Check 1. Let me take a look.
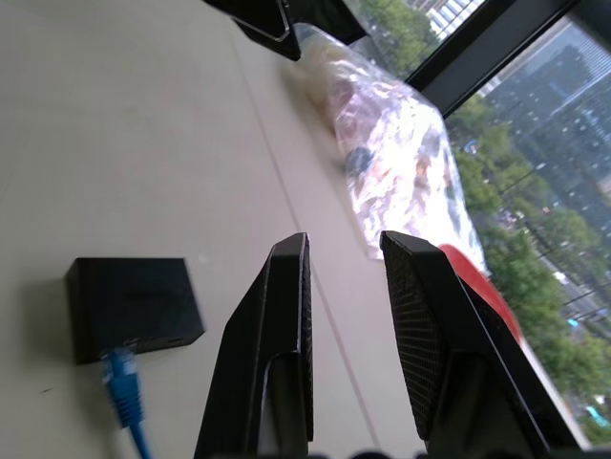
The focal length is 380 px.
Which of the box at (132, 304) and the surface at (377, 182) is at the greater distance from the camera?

surface at (377, 182)

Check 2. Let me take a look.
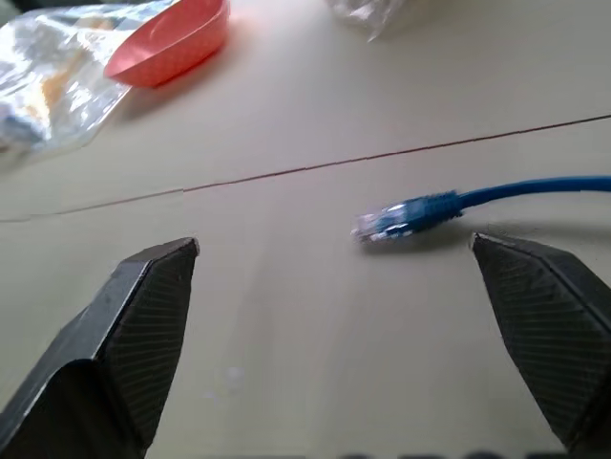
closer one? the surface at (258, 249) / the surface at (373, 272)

surface at (373, 272)

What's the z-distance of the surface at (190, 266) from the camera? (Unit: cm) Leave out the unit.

9.1

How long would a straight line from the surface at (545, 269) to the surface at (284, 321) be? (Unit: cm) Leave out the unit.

9.0

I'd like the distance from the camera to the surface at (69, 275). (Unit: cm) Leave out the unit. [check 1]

16.8

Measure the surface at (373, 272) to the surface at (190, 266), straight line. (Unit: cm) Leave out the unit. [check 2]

7.0

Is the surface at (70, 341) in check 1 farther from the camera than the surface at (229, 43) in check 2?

No

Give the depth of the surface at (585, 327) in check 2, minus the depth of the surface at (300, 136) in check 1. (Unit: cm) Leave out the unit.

-38.2

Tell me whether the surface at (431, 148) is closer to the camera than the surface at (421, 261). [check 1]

No

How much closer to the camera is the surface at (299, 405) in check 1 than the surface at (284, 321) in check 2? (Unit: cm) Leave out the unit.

7.5

